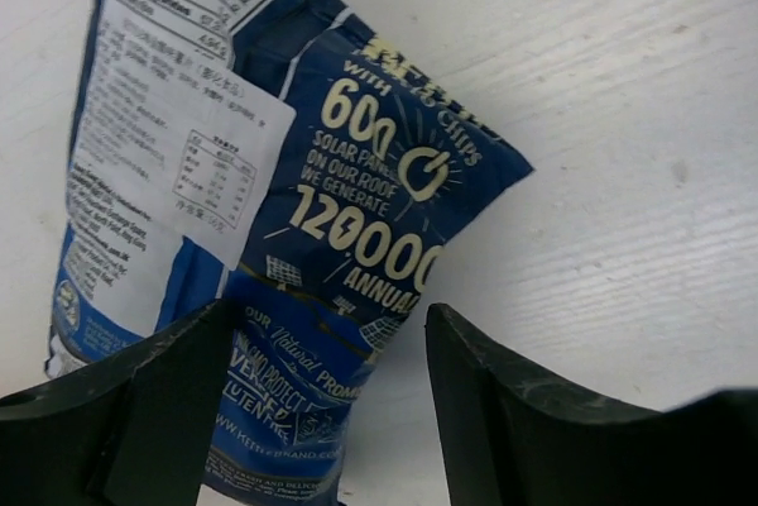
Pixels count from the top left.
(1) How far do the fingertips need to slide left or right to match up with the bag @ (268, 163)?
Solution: Left by 1.4 centimetres.
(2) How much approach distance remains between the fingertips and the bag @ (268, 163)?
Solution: 1.5 centimetres.
